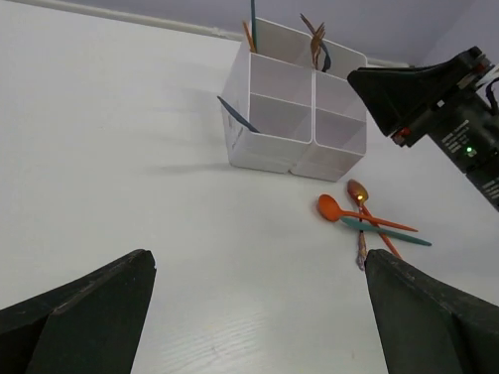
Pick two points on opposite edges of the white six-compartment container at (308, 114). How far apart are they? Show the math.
True size ≈ 19.3 cm
Opposite edges: (286, 172), (307, 34)
Size in the image = sqrt((307 - 286)^2 + (172 - 34)^2) = 140 px
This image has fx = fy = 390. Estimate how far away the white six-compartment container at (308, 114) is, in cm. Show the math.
Depth = focal length * true size / size in the image = 390 * 19.3 / 140 = 53.8 cm
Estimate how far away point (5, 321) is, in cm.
7.9
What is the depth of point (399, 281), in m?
0.112
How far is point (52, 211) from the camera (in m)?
0.392
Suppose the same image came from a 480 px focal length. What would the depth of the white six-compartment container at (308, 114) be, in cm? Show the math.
Depth = focal length * true size / size in the image = 480 * 19.3 / 140 = 66.2 cm
